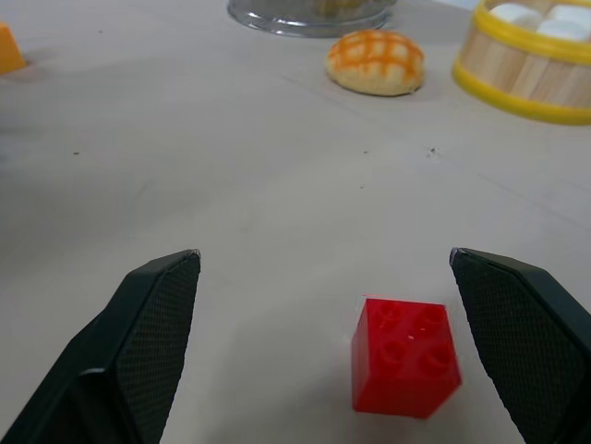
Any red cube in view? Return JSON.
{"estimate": true}
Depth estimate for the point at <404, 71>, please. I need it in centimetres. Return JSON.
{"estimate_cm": 34.0}
